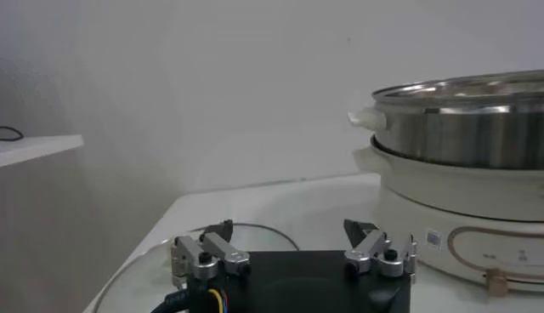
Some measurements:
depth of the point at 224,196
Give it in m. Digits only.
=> 0.686
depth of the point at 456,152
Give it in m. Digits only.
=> 0.277
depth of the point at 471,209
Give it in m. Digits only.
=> 0.286
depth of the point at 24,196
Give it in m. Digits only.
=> 0.747
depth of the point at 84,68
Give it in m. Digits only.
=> 0.644
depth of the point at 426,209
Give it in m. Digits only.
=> 0.321
